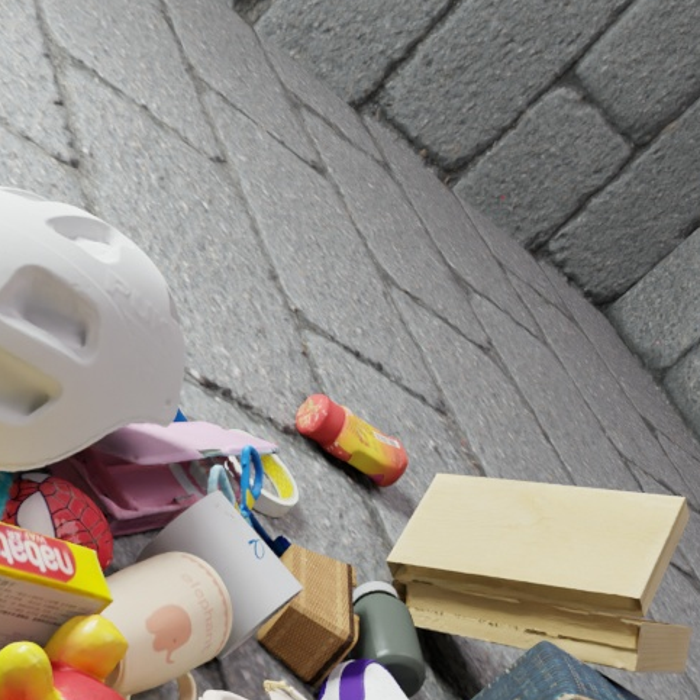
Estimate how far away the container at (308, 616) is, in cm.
108.9
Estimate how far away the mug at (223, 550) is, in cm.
101.3
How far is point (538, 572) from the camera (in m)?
1.15
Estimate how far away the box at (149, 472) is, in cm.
107.8
